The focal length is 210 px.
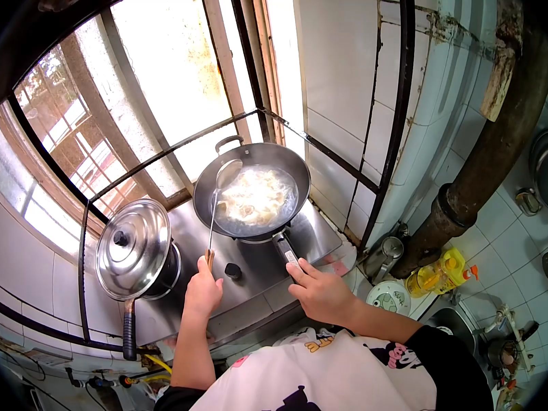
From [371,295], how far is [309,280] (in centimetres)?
49.5

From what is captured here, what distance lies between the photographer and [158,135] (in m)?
0.593

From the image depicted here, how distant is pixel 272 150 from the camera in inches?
21.37

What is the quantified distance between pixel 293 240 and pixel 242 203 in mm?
195

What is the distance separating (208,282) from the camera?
0.391 metres

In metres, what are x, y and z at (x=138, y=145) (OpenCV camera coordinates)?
(-0.450, -0.198, 0.576)

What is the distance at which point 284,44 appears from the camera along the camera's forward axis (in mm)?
519

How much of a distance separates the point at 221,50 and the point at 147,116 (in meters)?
0.311

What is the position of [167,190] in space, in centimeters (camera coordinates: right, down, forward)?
(-43.6, -6.3, 79.3)

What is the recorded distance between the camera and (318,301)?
305 mm

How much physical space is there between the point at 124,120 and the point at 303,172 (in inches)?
23.08

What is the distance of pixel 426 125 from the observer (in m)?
0.263

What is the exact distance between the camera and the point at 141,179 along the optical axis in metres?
0.676

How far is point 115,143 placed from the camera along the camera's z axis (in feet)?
1.685

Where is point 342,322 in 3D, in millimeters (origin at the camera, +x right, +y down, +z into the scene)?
(110, 190, 294)

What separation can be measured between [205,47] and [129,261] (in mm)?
666

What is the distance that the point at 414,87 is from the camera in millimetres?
229

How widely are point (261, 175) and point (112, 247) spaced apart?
0.516 meters
